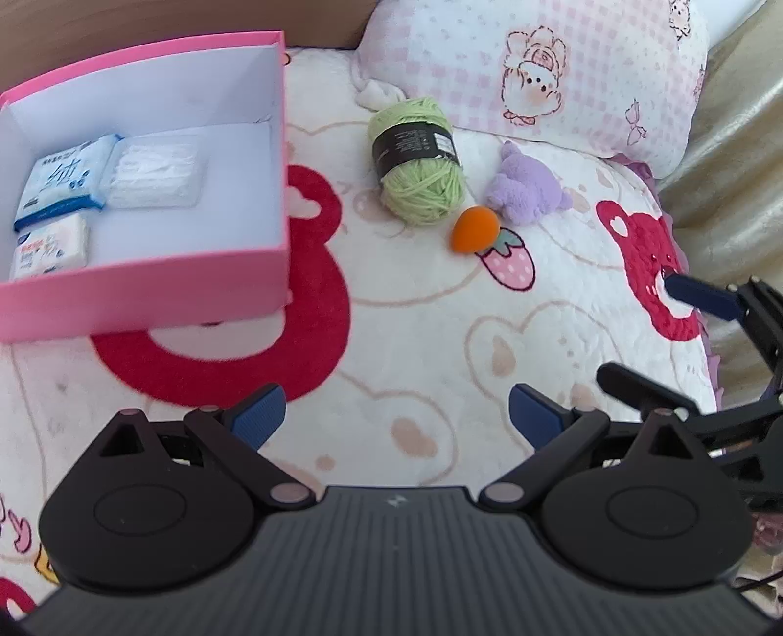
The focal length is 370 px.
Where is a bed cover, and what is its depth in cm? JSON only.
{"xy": [401, 345], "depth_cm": 28.4}
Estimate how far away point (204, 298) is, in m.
0.199
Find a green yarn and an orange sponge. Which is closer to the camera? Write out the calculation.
Green yarn: at (422, 191), depth ~ 27.6 cm
Orange sponge: at (477, 228), depth ~ 31.7 cm
Depths: 27.6 < 31.7
Closer to the camera: green yarn
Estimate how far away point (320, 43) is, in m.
0.357
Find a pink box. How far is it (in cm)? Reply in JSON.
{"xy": [213, 261], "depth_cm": 16.0}
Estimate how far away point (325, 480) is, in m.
0.228
